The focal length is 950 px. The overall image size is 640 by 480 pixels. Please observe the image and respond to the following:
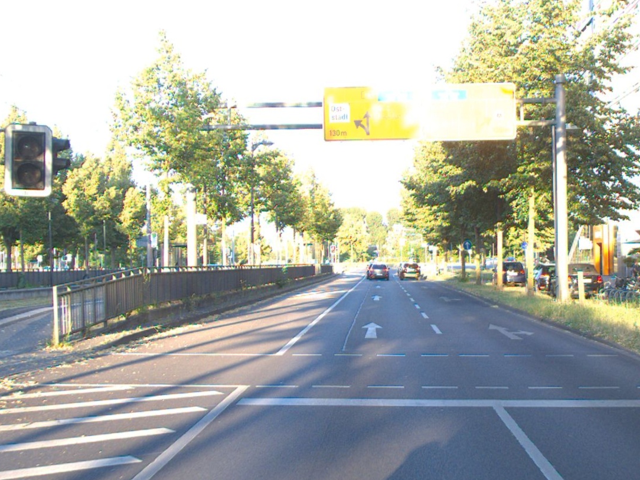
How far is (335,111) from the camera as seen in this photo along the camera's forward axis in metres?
31.7

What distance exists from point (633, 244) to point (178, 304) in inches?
2037

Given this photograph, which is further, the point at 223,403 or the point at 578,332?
the point at 578,332

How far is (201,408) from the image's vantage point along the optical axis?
10.0 m

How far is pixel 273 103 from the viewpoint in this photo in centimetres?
3201

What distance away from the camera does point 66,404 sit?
10.4 metres

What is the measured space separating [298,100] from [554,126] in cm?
949

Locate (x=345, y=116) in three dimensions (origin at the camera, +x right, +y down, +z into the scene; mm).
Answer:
(866, -3898, 31665)

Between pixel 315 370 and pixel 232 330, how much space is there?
24.8 feet

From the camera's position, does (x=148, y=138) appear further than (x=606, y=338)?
Yes

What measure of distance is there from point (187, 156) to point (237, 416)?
18.9m

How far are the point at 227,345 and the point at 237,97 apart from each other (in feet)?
66.8

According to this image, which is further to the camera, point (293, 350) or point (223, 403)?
point (293, 350)

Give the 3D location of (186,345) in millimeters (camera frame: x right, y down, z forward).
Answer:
(-2393, 1811, 17383)

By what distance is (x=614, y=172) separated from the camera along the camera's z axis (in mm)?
36673

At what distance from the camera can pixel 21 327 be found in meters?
19.1

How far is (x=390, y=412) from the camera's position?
972 cm

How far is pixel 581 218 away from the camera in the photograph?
3838 cm

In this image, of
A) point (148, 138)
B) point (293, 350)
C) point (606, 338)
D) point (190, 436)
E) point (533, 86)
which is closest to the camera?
point (190, 436)

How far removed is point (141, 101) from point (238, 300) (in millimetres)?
8555

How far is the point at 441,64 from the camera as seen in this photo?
36.9 m

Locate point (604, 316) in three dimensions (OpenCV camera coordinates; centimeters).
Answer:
(693, 178, 2276)

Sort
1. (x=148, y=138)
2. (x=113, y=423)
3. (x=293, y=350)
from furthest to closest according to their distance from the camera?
(x=148, y=138) → (x=293, y=350) → (x=113, y=423)
